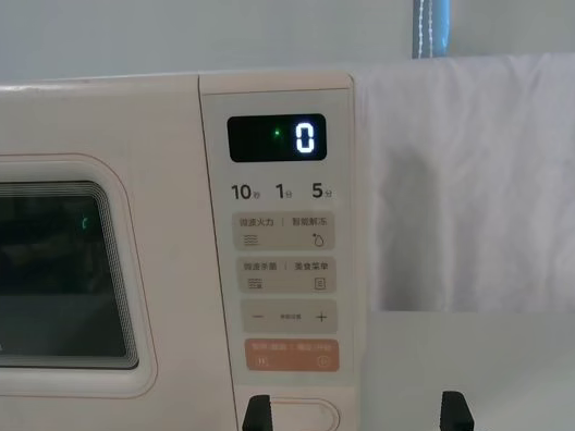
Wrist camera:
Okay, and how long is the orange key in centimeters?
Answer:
about 5.9 cm
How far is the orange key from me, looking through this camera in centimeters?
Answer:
about 26.9 cm
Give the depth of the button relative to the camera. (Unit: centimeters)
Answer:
about 28.4 cm
